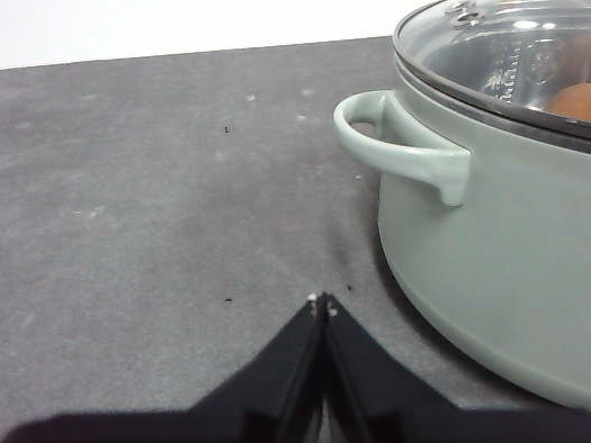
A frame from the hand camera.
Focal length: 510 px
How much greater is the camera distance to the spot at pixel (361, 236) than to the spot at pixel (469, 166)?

6.3 inches

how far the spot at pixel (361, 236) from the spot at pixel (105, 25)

21.5 inches

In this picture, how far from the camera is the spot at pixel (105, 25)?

28.0 inches

